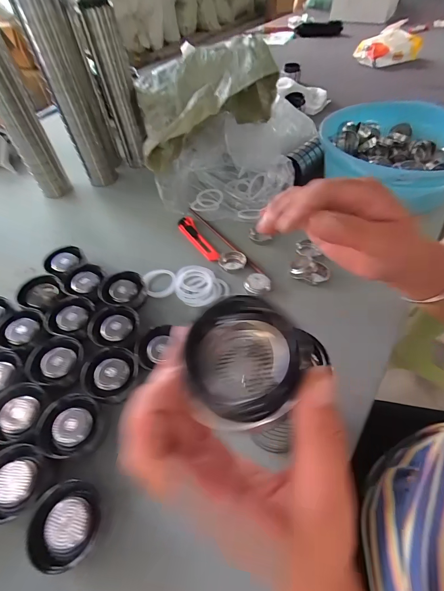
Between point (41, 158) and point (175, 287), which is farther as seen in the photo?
point (41, 158)

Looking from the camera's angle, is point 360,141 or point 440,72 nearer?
point 360,141

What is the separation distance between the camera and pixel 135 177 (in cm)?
71.2

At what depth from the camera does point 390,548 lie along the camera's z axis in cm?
27.7

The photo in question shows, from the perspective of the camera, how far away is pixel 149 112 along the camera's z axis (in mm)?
655

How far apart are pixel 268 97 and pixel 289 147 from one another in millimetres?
110

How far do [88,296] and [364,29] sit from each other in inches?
79.24

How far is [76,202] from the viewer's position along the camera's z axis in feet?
2.25

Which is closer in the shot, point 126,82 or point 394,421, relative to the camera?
point 394,421

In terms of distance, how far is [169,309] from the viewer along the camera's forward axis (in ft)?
1.52

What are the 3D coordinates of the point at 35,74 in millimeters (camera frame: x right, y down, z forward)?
(-344, -407, 530)

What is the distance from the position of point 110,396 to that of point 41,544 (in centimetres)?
13.9

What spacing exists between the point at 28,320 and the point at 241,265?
1.114 ft

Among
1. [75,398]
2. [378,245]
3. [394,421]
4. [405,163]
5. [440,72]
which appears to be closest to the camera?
[378,245]

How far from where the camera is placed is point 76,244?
705mm

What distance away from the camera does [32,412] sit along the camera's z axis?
0.35 m

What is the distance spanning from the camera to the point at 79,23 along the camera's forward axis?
546 mm

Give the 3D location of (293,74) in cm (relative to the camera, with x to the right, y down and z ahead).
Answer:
(24.3, -74.8, 97.5)

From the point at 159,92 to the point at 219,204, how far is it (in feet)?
0.86

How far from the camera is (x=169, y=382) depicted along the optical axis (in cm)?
14.3

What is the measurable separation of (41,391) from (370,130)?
2.463 ft

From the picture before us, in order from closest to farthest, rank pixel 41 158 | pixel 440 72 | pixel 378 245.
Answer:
pixel 378 245, pixel 41 158, pixel 440 72

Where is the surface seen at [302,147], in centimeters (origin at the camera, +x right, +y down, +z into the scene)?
(17.0, -31.4, 60.9)
